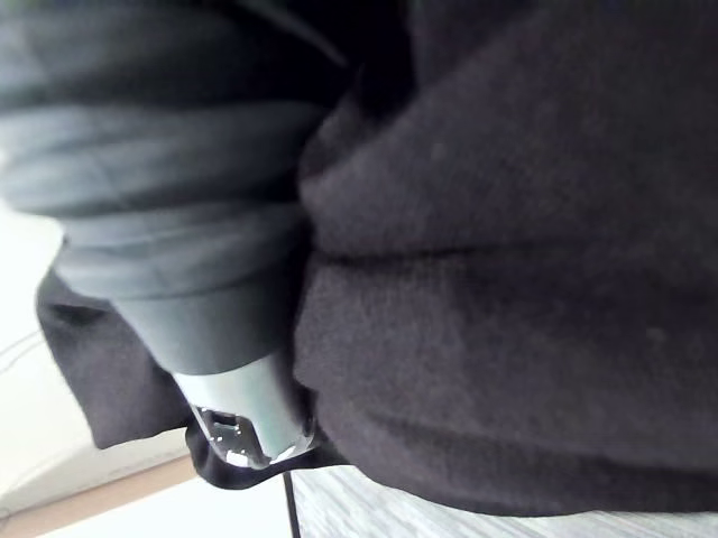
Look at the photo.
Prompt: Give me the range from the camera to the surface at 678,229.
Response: 3.4 inches

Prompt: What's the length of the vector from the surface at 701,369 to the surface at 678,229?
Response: 1.5 inches

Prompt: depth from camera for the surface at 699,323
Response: 3.5 inches

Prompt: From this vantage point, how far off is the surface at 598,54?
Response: 3.1 inches

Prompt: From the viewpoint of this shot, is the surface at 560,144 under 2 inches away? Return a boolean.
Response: false

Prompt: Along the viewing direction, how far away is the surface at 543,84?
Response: 3.3 inches

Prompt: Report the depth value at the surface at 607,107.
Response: 3.2 inches

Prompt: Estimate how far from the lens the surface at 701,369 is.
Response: 3.4 inches

